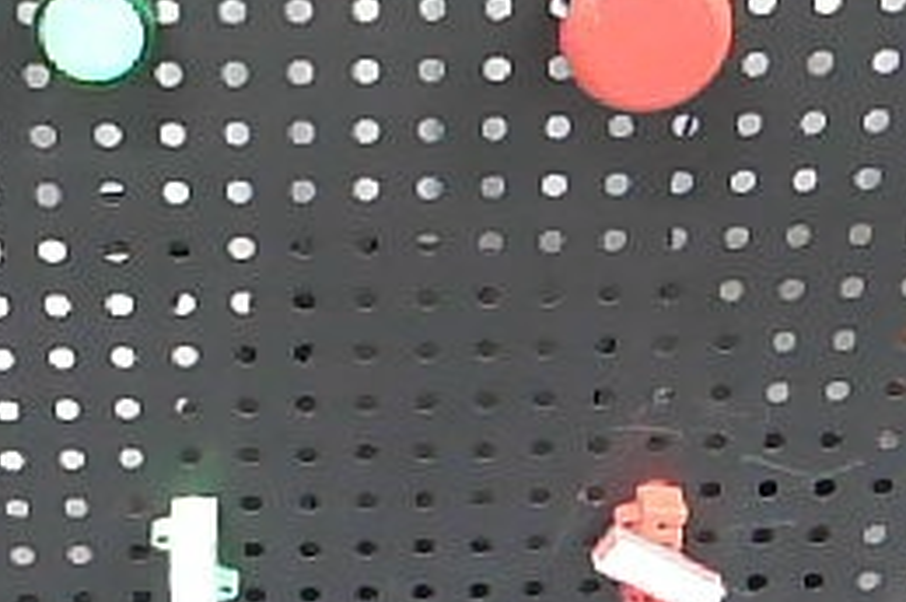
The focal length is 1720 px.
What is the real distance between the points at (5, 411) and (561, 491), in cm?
15.1
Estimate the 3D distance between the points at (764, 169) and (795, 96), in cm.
2.1
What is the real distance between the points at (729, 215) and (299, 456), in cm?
13.0
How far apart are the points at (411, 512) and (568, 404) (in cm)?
5.4
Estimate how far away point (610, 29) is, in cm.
38.7
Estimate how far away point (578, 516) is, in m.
0.474
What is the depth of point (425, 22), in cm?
41.0
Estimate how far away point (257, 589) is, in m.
0.481
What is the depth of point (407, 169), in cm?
42.7
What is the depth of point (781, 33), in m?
0.414
